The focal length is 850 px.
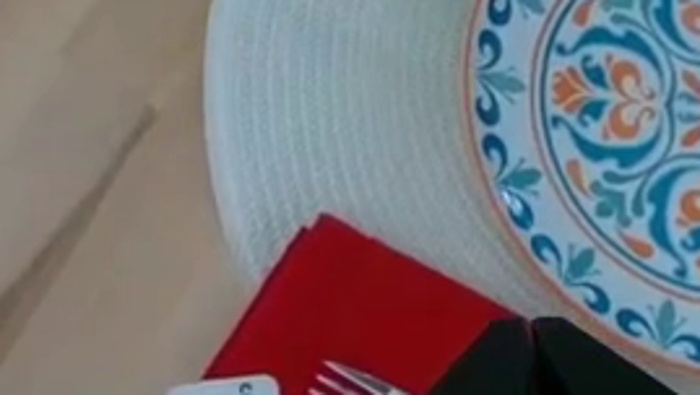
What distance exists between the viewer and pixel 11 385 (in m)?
0.279

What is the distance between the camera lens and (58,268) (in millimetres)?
289

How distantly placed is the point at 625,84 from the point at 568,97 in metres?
0.024

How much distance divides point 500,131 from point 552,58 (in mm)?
39

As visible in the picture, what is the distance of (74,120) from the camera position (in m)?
0.302

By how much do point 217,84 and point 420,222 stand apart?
0.284ft

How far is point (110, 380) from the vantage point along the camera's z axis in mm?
280

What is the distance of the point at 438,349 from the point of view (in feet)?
0.901

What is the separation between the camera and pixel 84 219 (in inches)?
11.55

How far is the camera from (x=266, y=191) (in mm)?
296

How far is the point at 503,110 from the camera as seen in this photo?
0.970 ft

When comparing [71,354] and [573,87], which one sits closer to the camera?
[71,354]

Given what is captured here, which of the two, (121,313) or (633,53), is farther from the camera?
(633,53)

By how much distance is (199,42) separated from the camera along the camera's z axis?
31.1cm

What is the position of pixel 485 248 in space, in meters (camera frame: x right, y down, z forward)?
(0.048, 0.018, 0.293)

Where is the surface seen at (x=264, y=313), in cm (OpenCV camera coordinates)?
(-2.7, 3.7, 27.6)

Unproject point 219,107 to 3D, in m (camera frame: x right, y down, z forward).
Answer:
(-0.044, -0.031, 0.304)

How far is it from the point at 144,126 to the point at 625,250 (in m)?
0.174

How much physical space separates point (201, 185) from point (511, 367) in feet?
0.731

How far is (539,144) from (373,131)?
60 millimetres
